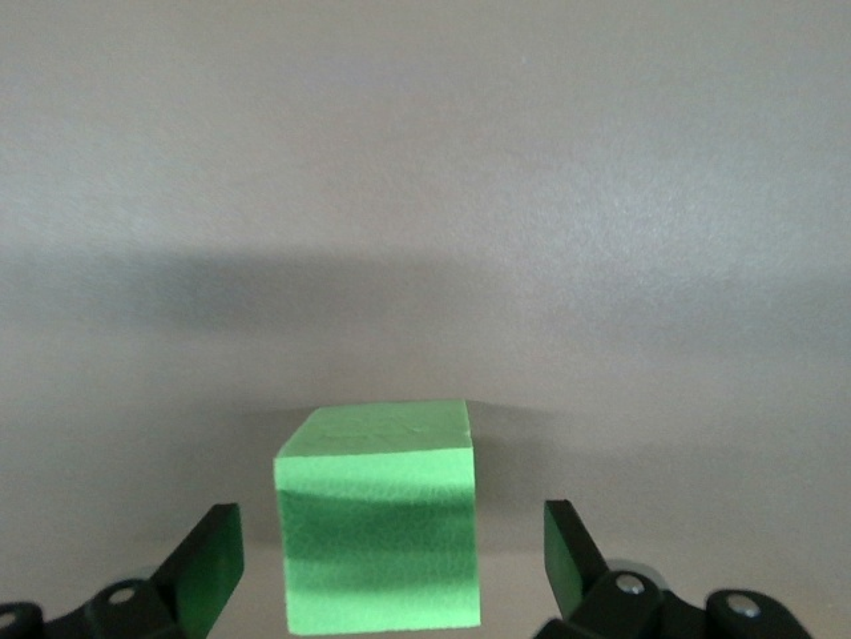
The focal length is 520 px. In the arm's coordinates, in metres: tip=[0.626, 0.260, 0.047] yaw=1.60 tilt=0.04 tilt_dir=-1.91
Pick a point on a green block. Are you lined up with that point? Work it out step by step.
Green block: at (374, 478)
Going straight down, the gripper lands at: (394, 509)
Gap right in the picture: about -0.005 m
Gap up in the picture: about 0.016 m
Picture right, in the arm's axes = (cos(yaw), sin(yaw)) = (cos(1.60), sin(1.60)) = (-0.029, 1.000)
Picture up, in the arm's axes = (-sin(yaw), cos(yaw)) = (-1.000, -0.029)
Move = gap right * picture right + gap up * picture up = -0.005 * (-0.029, 1.000) + 0.016 * (-1.000, -0.029) = (-0.016, -0.005) m
Goal = tip + move = (0.626, 0.260) + (-0.016, -0.005) = (0.610, 0.255) m
Length of the move = sqrt((-0.016)^2 + (-0.005)^2) = 0.017 m
Lined up (within 0.02 m)? 0.017 < 0.02, so yes
